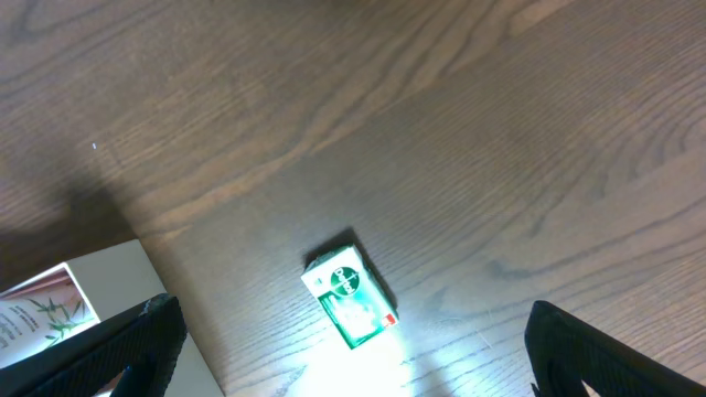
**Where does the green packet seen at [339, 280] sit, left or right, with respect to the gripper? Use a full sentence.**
To line up with the green packet seen at [339, 280], the gripper must shift left.

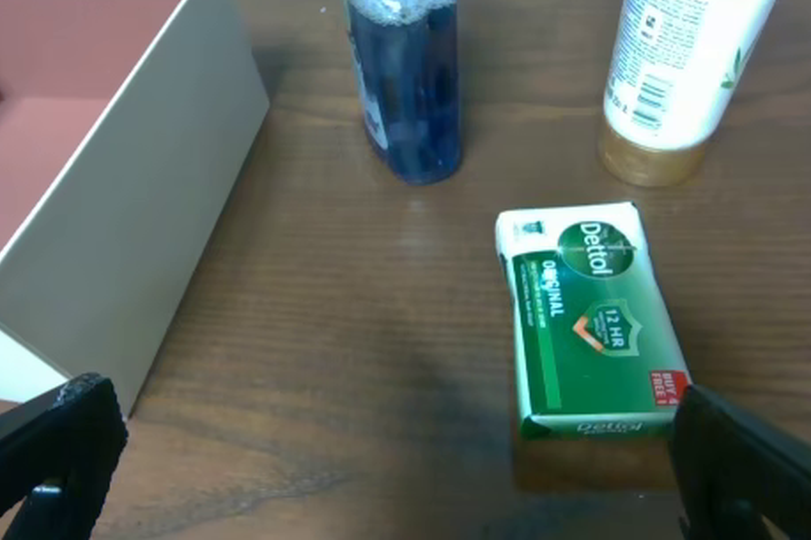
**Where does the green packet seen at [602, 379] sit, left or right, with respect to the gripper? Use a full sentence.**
To line up with the green packet seen at [602, 379], the gripper must shift right.

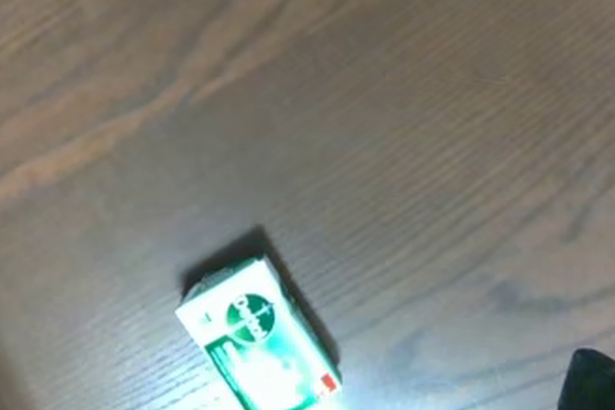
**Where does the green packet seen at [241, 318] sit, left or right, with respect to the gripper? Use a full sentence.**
To line up with the green packet seen at [241, 318], the gripper must shift left.

